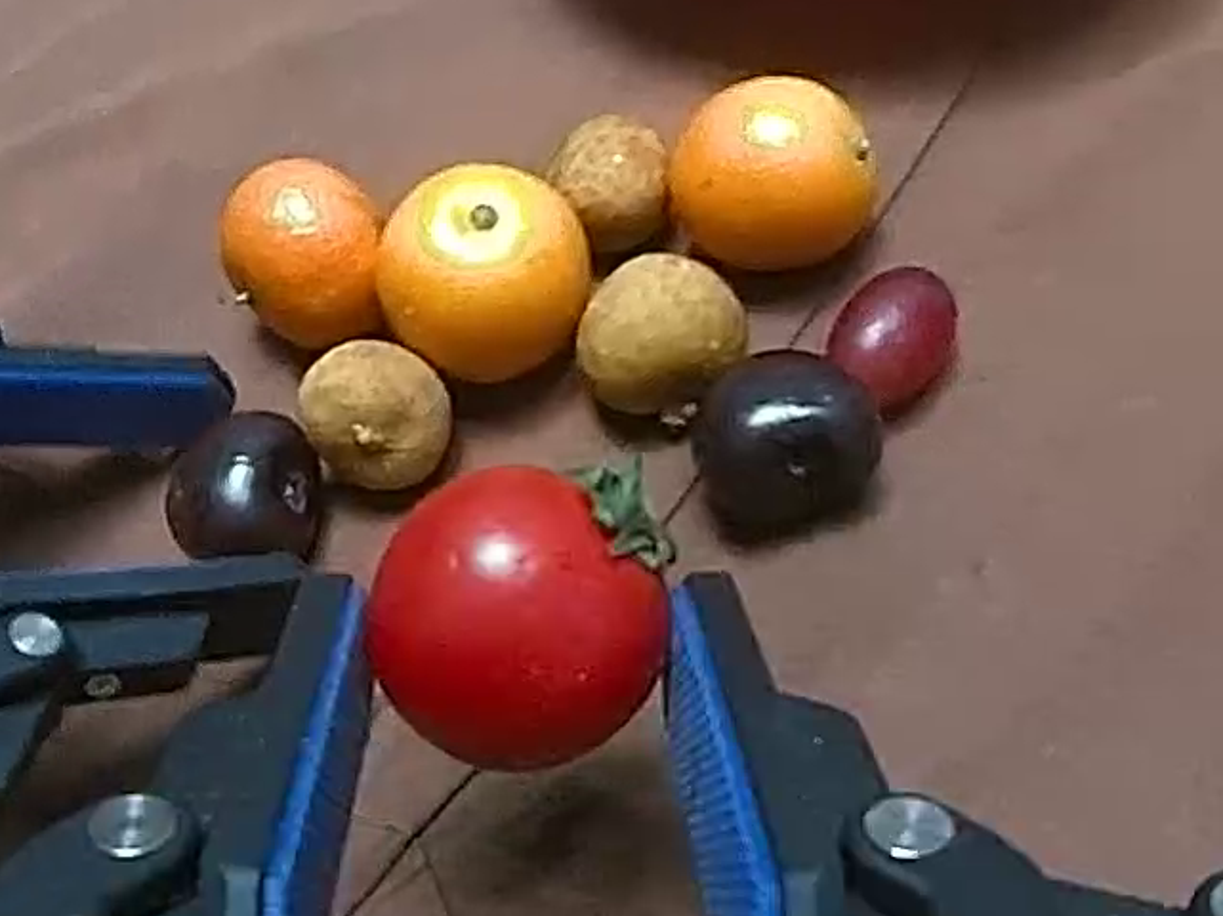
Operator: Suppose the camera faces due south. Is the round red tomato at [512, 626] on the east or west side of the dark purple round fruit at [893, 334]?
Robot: East
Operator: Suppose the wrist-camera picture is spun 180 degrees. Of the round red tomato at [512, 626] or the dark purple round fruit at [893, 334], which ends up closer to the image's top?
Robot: The round red tomato
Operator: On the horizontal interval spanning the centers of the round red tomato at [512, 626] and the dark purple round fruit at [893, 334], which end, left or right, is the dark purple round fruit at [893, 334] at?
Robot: Right
